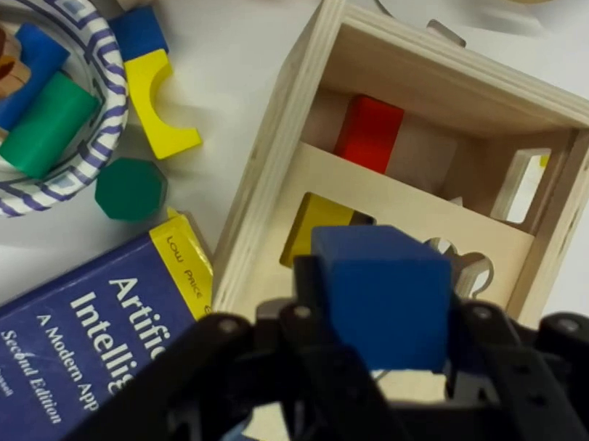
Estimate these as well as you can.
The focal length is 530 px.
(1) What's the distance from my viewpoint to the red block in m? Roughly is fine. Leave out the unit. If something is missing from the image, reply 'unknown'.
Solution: 0.32
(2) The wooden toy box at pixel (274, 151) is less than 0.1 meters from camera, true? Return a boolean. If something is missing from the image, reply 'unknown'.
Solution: false
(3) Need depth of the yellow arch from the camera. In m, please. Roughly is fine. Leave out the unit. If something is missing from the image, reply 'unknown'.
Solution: 0.34
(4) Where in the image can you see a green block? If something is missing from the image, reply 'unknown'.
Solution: (132, 189)
